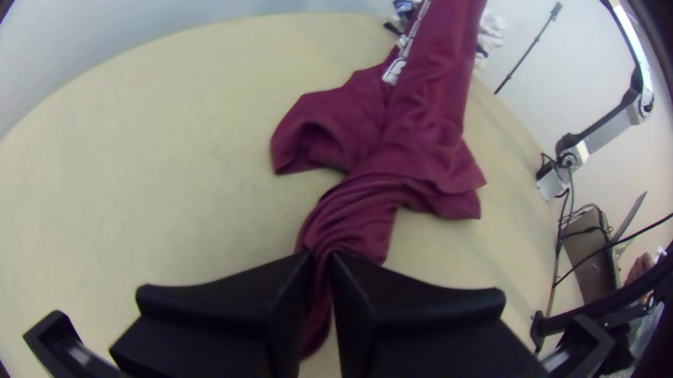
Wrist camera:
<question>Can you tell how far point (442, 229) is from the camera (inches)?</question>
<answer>9.1 inches.</answer>
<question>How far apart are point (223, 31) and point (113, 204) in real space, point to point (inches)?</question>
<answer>13.6 inches.</answer>
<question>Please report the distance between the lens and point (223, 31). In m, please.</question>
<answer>0.333 metres.</answer>
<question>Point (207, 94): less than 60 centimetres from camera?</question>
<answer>Yes.</answer>
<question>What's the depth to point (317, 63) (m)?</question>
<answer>0.333 metres.</answer>
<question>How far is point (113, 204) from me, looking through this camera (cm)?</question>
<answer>15.4 centimetres.</answer>
